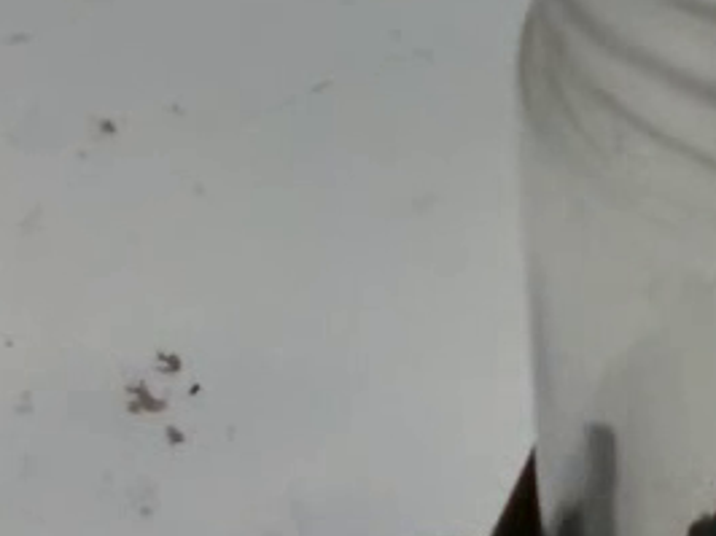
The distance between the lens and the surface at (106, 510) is 31.2 cm.
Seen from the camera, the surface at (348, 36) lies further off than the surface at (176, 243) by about 5.7 cm.
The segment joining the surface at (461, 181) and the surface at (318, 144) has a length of 3.8 cm.
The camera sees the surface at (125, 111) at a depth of 40.5 cm.
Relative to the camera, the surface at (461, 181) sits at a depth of 37.7 cm.
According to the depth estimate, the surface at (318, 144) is 39.1 cm from the camera.
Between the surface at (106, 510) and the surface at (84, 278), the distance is 6.6 cm.
